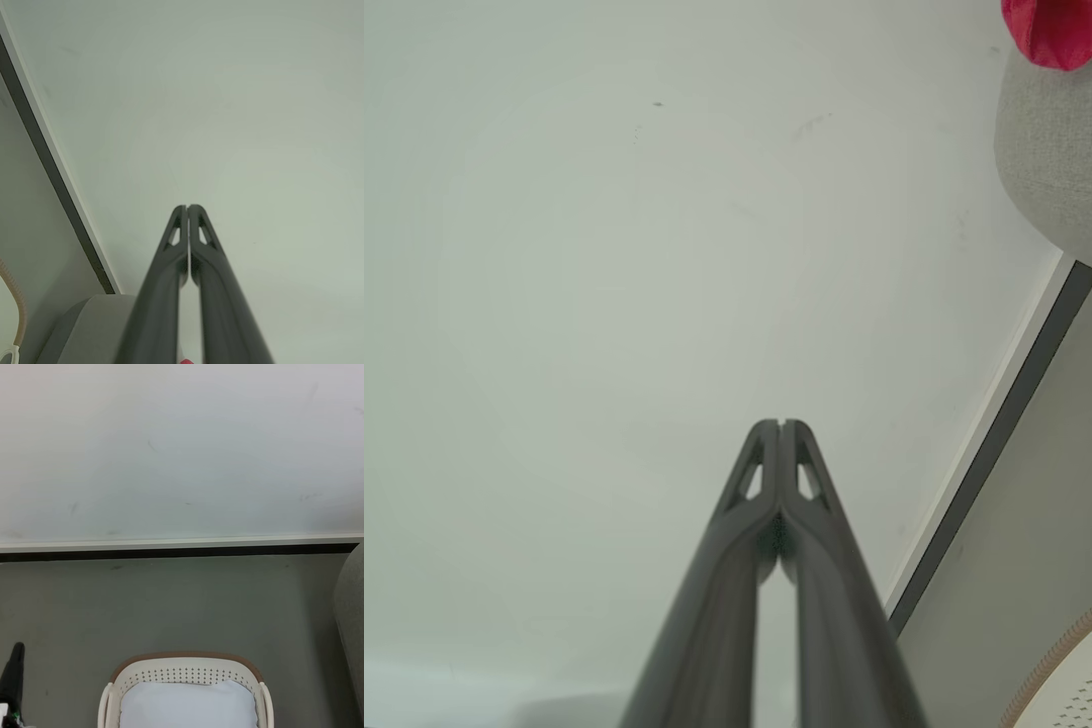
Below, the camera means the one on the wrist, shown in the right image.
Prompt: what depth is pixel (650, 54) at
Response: ~0.544 m.

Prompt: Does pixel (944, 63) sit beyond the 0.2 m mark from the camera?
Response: Yep.

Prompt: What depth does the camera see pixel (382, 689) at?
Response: ~1.019 m.

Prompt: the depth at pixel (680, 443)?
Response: ~0.747 m.

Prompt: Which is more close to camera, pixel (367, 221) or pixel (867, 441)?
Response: Pixel (367, 221).

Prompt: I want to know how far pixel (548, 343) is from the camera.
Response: ~0.686 m.

